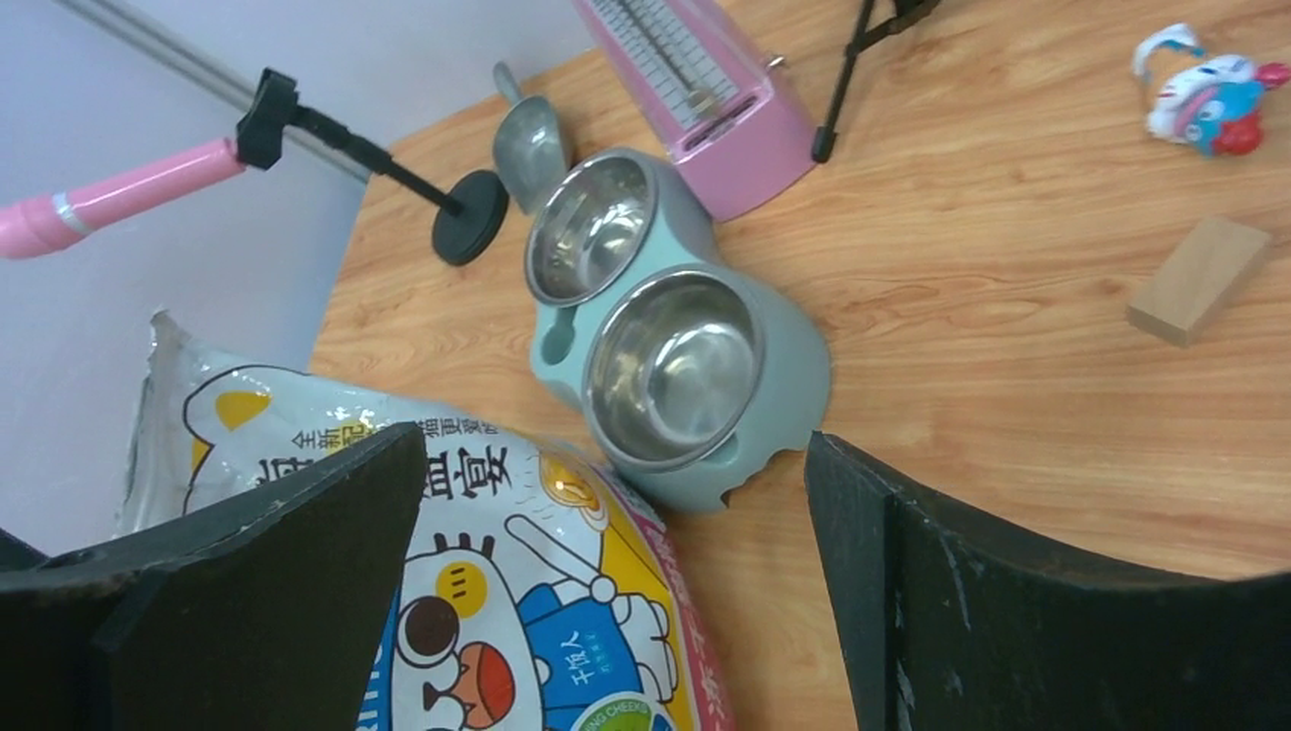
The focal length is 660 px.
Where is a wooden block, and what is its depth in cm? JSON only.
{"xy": [1217, 259], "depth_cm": 27.4}
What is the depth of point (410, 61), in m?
0.746
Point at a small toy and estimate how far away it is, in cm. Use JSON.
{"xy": [1203, 87], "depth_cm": 28.9}
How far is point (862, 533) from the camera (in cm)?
11.0
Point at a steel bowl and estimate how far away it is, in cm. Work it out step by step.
Position in the image: (675, 361)
Opposite edges: (626, 463), (722, 269)
Span in the image = √((722 − 626)² + (463 − 269)²) = 216 px
Actual span ≈ 13.2 cm
Depth = focal length × actual span ÷ span in the image = 660 × 13.2 ÷ 216 = 40.3 cm
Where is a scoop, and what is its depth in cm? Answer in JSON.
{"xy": [530, 143], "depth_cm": 62.4}
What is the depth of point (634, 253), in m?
0.453
